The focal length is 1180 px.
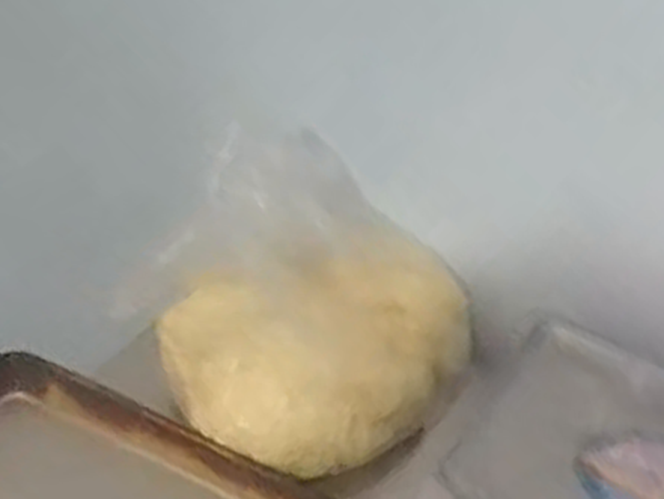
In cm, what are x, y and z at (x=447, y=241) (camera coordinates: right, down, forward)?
(9.6, -0.6, 99.0)

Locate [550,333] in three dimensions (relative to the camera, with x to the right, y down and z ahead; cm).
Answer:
(18.8, 7.3, 103.0)

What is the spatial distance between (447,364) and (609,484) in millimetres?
177

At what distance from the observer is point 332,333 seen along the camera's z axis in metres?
0.944

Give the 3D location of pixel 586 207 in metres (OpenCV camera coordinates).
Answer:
(0.205, -0.034, 0.965)

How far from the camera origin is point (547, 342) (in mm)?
1030

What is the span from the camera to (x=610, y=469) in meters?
0.940

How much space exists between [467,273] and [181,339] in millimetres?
252

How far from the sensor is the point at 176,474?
0.998m

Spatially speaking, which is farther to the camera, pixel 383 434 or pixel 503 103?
pixel 383 434

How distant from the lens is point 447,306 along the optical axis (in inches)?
40.02

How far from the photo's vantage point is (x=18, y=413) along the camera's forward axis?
3.376 ft

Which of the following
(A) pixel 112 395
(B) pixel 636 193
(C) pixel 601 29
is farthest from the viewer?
(A) pixel 112 395

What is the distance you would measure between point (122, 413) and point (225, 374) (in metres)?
0.111

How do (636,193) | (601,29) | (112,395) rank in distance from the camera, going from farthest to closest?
(112,395)
(636,193)
(601,29)

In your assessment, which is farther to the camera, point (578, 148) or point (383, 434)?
point (383, 434)

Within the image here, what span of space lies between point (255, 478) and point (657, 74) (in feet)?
1.511

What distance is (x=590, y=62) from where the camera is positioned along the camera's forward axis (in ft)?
2.857

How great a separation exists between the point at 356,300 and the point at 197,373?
165mm

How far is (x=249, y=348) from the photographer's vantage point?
3.193ft

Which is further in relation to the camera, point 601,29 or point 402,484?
point 402,484

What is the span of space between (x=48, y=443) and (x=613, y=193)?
516mm

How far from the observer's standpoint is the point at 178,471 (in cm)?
100.1
